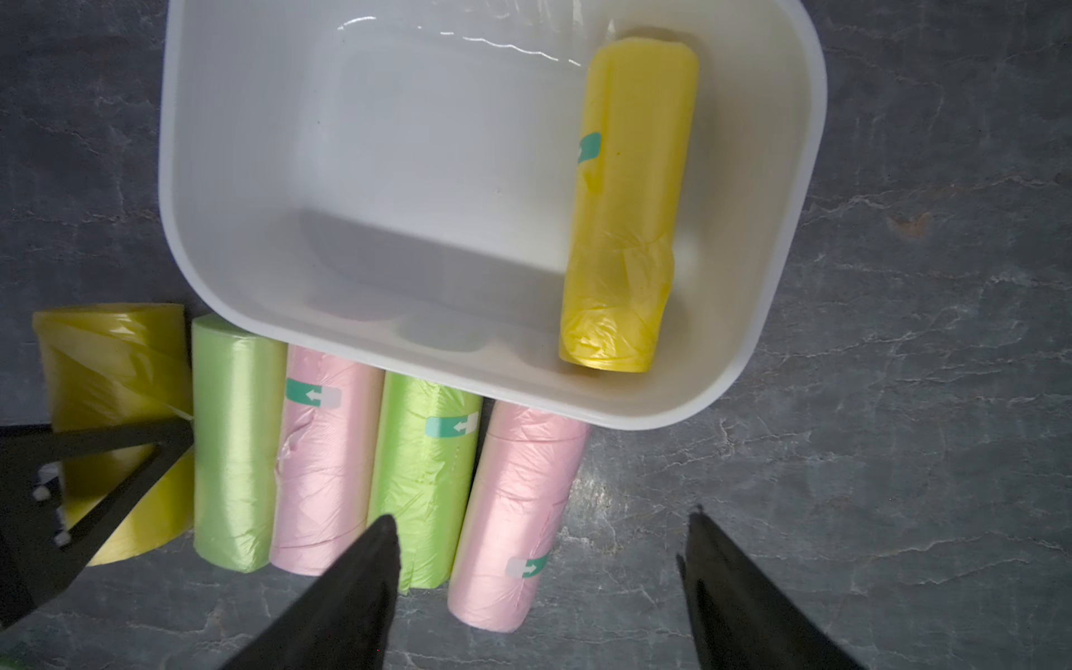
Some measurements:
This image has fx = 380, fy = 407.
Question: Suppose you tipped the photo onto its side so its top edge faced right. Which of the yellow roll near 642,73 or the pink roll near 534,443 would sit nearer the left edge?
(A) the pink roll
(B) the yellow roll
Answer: A

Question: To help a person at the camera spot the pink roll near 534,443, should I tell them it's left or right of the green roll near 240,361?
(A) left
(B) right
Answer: B

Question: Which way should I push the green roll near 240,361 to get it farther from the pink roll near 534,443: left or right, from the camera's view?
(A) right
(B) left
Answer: B

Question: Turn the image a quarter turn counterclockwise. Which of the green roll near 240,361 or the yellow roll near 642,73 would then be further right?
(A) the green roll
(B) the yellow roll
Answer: A

